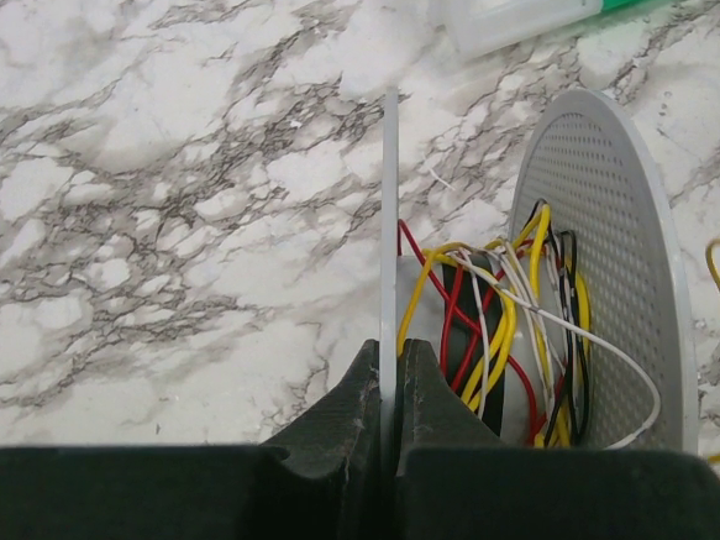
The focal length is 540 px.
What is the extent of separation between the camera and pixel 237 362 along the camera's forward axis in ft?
1.245

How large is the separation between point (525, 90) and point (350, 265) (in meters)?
0.198

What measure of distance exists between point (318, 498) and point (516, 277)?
12.9cm

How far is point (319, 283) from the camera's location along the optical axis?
389mm

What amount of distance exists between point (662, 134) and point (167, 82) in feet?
1.290

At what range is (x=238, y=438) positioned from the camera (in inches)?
14.39

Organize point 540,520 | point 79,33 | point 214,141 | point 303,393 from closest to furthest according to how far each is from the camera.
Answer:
point 540,520 → point 303,393 → point 214,141 → point 79,33

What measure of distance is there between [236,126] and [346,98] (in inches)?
3.46

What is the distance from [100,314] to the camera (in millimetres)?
399

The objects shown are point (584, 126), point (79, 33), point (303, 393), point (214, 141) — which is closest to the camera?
point (584, 126)

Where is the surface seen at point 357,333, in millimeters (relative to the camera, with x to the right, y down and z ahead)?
(-1, 44, 377)

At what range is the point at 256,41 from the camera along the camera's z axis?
1.478 ft

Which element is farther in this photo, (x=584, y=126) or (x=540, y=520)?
(x=584, y=126)

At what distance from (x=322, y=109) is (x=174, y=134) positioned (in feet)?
0.378

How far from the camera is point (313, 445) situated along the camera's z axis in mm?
78

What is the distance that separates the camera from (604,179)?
14.6 cm

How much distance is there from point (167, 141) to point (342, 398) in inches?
15.04

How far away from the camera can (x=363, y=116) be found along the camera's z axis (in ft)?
1.386

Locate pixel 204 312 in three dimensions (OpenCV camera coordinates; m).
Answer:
(-0.108, 0.030, 0.392)

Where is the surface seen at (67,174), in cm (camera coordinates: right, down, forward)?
(-21.8, -7.1, 43.2)

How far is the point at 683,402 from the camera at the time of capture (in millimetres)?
103

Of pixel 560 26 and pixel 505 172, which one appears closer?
pixel 505 172

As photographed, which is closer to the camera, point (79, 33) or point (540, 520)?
point (540, 520)
